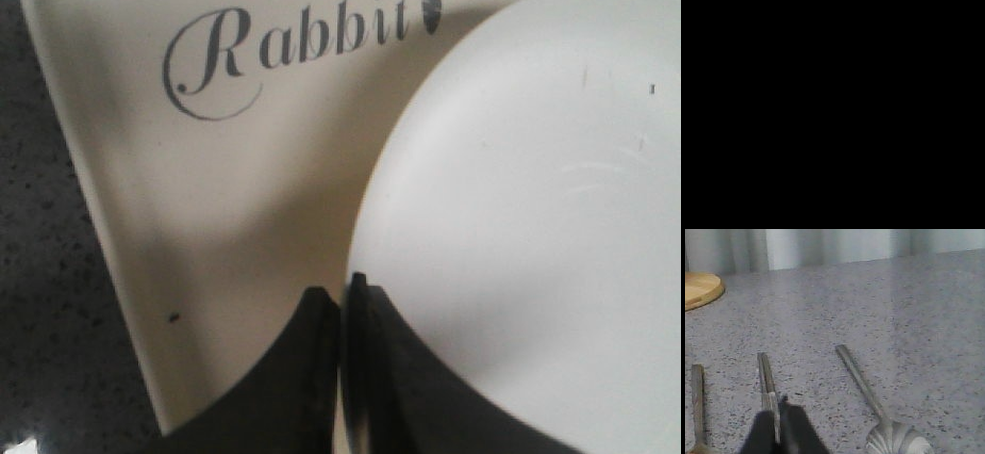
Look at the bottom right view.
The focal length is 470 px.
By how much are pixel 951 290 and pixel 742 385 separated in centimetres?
28.0

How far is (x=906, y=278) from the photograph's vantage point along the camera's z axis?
0.588 m

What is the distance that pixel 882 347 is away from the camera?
410mm

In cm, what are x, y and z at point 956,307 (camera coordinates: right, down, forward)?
(11.9, -3.4, 49.0)

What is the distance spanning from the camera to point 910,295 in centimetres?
52.7

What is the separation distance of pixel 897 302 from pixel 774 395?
217mm

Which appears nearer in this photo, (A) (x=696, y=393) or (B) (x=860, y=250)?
(A) (x=696, y=393)

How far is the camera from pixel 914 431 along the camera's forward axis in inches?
11.62

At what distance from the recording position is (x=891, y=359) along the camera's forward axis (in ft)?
1.277

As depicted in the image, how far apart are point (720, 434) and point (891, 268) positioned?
39.3cm

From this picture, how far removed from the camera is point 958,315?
471 mm

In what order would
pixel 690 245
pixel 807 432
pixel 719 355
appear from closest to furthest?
pixel 807 432, pixel 719 355, pixel 690 245

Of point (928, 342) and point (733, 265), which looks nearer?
point (928, 342)

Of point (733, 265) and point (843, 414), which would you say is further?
point (733, 265)

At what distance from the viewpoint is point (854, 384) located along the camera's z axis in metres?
0.357

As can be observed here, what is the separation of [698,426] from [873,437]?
0.112 meters

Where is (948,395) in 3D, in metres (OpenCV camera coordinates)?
(0.076, 0.036, 0.338)

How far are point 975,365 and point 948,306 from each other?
127 mm

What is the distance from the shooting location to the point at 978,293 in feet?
1.715

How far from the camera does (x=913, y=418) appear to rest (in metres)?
0.314

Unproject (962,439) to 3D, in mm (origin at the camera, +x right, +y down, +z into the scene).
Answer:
(73, 56, 294)

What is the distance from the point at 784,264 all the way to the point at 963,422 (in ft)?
1.329

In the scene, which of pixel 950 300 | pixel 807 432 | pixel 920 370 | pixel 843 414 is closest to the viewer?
pixel 807 432
